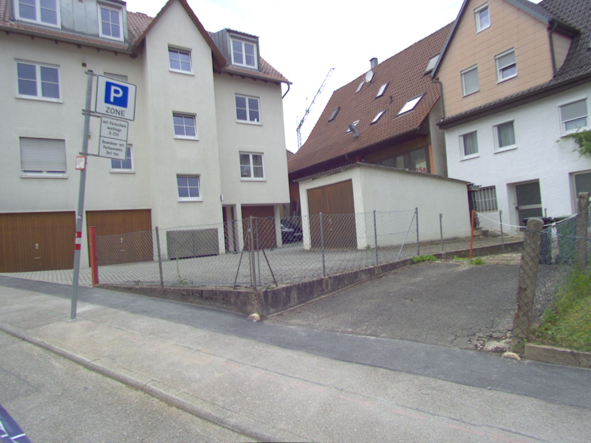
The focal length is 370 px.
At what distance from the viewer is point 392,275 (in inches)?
272

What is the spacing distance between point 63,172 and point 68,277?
6077mm

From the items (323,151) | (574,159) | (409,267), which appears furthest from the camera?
(323,151)

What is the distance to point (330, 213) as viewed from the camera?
1222 centimetres

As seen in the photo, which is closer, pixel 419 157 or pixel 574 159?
pixel 574 159

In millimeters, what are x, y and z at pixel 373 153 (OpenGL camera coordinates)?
(4312, 3688, -20682)

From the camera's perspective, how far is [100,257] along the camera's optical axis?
14.0 meters

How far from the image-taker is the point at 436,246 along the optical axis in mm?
9954

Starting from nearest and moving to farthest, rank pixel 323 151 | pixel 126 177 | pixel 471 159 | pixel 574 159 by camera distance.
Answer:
pixel 574 159 → pixel 126 177 → pixel 471 159 → pixel 323 151

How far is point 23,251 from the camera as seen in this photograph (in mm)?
12657

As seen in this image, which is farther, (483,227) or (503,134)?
(503,134)

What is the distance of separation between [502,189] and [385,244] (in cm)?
684

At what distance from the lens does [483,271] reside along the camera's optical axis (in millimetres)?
6442

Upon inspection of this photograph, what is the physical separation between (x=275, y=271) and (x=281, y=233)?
1269 centimetres

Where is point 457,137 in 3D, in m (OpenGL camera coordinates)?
(7.09, 3.57, -16.41)

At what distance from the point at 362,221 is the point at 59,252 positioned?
11.0 m

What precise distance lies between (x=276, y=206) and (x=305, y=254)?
969 centimetres

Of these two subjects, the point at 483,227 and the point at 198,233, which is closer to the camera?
the point at 483,227

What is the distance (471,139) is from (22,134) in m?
17.7

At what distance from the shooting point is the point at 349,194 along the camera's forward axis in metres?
11.4

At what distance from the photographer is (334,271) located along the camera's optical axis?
6372mm

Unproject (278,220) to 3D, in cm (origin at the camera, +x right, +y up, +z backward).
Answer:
(-91, 5, -1996)

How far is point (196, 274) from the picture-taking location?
8.48m
